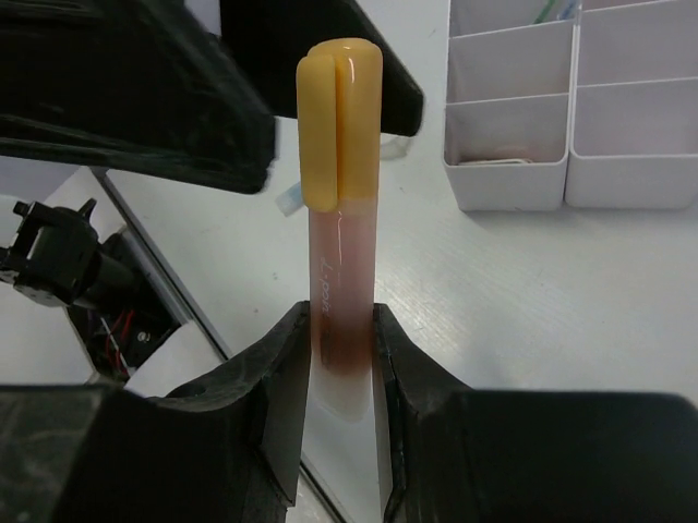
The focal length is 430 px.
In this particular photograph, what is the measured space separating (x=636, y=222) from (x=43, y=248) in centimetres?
51.5

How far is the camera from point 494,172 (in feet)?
1.102

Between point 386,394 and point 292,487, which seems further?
point 292,487

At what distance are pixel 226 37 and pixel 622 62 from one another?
31.7 cm

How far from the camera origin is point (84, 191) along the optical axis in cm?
64.7

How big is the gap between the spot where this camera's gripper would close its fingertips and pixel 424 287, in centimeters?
24.4

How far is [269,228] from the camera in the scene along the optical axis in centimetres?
48.3

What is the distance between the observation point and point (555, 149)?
357 mm

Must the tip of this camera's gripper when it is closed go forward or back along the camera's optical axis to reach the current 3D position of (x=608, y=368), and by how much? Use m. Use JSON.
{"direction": "forward", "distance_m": 0.156}

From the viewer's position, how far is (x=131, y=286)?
0.494 metres

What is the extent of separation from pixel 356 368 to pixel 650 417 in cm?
11.1

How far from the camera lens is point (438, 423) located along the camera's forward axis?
0.041 m

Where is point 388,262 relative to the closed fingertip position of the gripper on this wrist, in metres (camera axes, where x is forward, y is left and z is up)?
(0.259, -0.035, 0.016)

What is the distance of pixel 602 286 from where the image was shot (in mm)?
330

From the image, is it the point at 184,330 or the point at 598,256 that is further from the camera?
the point at 184,330

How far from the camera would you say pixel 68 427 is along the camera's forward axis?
0.032 metres

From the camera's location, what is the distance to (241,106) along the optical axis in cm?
6.6

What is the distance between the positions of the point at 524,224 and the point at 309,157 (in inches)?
11.98

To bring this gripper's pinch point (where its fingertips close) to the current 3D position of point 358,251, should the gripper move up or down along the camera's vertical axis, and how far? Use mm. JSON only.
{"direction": "up", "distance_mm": 21}

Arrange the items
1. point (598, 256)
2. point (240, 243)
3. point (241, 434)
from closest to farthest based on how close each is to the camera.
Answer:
point (241, 434) < point (598, 256) < point (240, 243)

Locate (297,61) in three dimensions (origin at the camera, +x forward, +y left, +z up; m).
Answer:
(0.133, 0.019, 0.062)

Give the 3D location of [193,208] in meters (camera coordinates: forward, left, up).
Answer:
(0.545, 0.211, 0.064)

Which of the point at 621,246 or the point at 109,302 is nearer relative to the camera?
the point at 621,246

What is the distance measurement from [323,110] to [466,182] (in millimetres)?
269

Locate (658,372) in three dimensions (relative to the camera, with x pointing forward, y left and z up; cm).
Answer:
(29.3, -20.8, -7.9)

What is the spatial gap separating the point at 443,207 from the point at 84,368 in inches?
17.51

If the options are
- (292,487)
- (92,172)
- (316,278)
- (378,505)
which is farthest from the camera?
(92,172)
